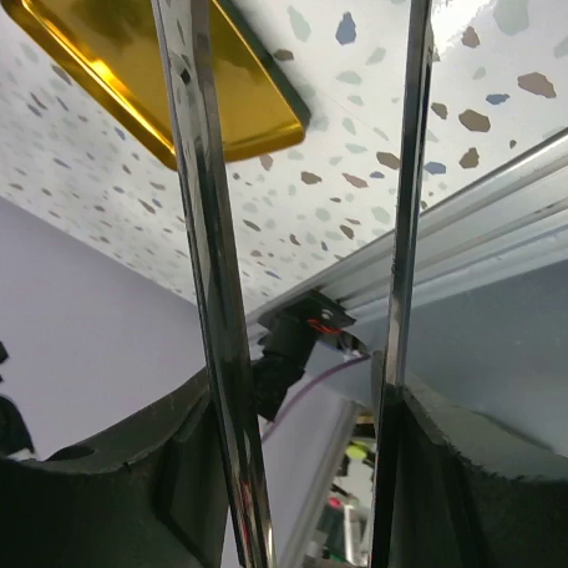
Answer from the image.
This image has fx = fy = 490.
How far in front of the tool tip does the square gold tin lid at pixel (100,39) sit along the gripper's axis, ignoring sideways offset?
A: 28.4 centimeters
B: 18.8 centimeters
A
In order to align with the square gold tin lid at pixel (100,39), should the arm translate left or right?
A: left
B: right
A
